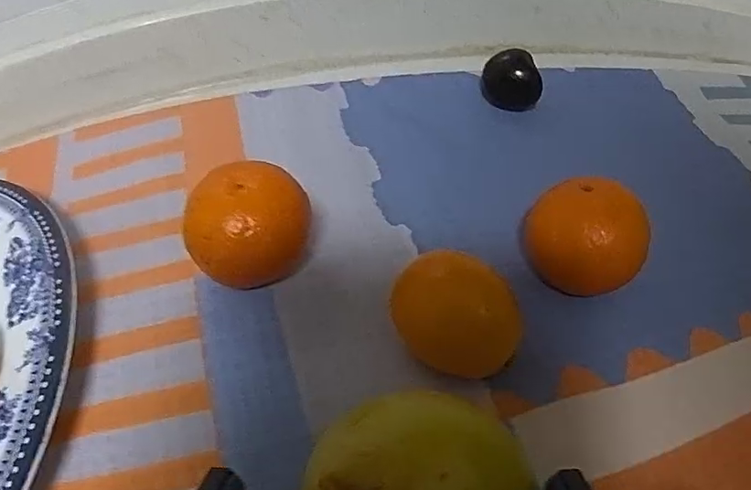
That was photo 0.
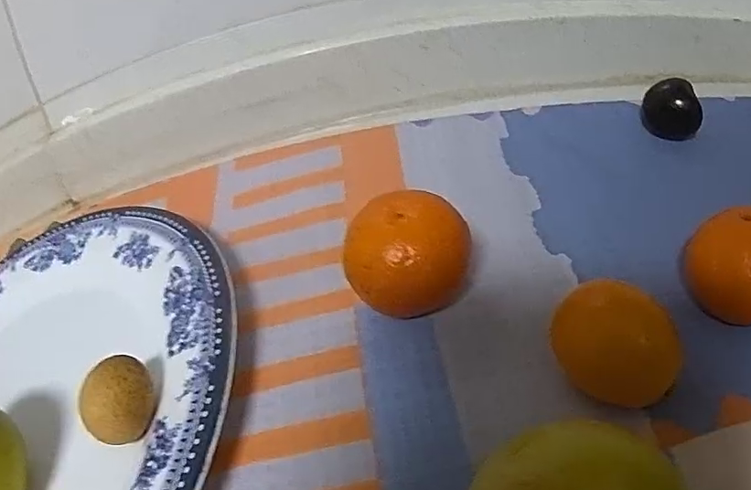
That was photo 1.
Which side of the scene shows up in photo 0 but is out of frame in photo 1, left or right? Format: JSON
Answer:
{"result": "right"}
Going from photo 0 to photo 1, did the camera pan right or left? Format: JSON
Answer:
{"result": "left"}
